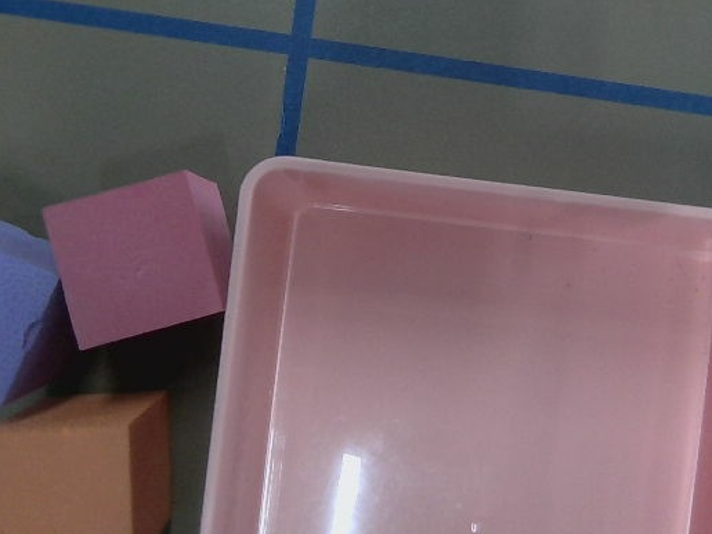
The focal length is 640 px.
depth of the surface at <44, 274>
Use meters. 0.265 meters
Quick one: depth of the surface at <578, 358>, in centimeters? 32.8 centimeters
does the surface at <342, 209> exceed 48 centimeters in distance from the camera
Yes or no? No
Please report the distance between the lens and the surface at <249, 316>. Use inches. 9.7 inches
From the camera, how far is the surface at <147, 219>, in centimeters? 26.4 centimeters
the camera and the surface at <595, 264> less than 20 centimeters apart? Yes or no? No
